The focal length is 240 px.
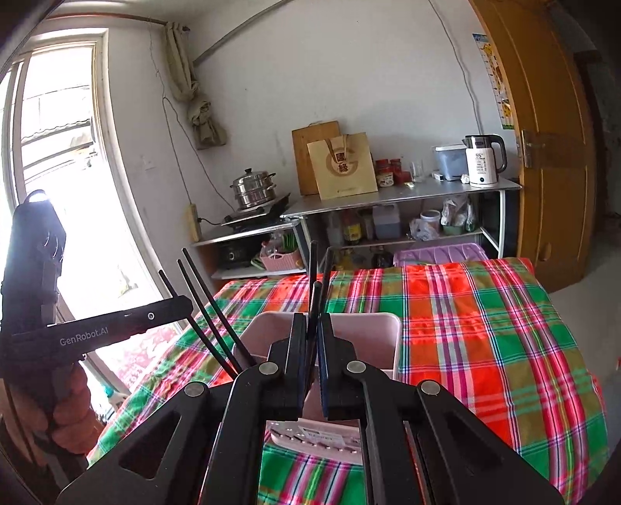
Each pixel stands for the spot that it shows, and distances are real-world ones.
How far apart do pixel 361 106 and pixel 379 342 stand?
1428 millimetres

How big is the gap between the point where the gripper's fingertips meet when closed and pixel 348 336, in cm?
10.4

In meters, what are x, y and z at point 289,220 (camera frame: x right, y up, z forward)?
(-0.093, 0.195, 1.158)

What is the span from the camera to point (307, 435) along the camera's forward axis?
17.9 centimetres

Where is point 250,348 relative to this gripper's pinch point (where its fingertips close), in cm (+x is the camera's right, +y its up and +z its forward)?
(-6.0, -5.2, 9.7)

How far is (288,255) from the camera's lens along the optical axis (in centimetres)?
124.5

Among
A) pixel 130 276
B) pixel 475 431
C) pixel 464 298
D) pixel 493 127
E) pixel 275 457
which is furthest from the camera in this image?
pixel 130 276

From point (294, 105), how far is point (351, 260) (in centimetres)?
107.7

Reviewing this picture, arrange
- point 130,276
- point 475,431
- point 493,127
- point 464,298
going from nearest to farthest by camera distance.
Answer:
point 475,431
point 464,298
point 493,127
point 130,276

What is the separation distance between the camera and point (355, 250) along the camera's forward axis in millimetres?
1494

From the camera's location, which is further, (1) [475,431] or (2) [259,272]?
(2) [259,272]

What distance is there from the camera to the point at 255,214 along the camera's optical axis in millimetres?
1226

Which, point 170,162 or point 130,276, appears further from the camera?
point 130,276

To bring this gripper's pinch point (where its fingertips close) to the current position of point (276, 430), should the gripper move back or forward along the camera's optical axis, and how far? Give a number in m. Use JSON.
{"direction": "forward", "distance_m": 0.077}

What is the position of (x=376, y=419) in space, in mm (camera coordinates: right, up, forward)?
(18, -42, 51)

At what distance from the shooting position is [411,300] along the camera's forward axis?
1.313 feet

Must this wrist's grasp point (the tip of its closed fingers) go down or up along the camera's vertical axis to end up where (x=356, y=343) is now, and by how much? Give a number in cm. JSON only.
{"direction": "down", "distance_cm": 4.4}

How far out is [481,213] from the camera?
3.758 feet

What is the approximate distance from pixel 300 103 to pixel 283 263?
3.323ft

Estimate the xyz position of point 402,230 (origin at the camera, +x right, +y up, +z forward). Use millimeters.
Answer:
(571, 181, 1371)

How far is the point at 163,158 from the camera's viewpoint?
45.30 inches

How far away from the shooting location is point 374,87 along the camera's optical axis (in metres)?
1.110

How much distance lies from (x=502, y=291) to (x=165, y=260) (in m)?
1.468

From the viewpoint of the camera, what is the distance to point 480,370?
225mm

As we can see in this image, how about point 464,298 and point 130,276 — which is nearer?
point 464,298

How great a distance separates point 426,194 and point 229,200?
1.338m

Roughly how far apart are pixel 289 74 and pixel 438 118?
969mm
